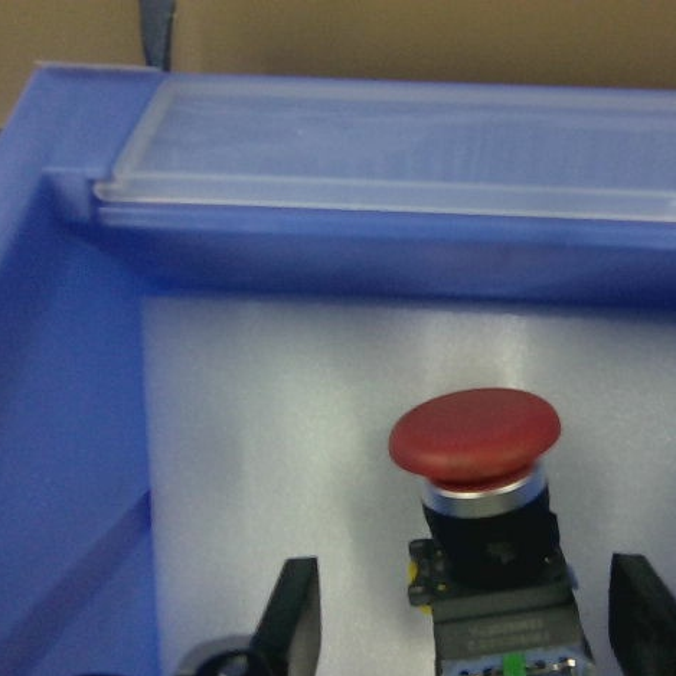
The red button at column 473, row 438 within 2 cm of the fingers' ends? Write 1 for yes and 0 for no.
0

